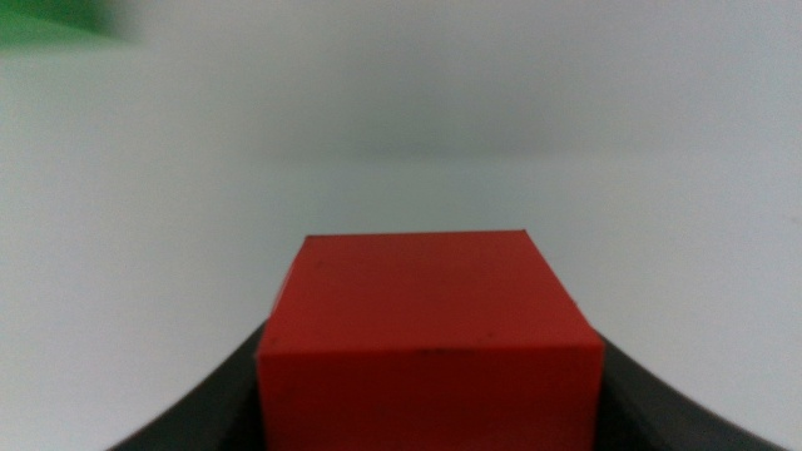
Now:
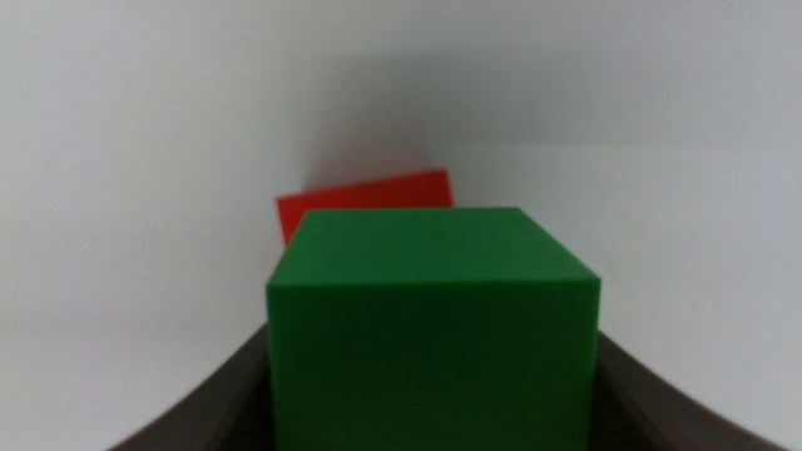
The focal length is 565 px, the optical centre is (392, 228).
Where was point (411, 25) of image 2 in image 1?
out of view
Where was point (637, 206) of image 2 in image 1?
out of view
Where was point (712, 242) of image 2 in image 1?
[55, 278]
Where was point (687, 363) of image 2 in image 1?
[50, 402]
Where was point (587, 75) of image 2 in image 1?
out of view
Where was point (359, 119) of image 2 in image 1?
out of view
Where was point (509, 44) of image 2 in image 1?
out of view
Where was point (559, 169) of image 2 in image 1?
out of view
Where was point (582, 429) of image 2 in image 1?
on the gripper
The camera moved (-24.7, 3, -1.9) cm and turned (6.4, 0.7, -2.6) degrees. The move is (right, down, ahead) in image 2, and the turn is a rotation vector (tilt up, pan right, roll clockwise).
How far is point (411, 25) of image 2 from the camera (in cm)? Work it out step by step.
In image 1: out of view, so can't triangulate
Depth ≈ 20.5 cm
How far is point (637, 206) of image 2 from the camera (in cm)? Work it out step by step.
In image 1: out of view, so can't triangulate
Depth ≈ 21.4 cm
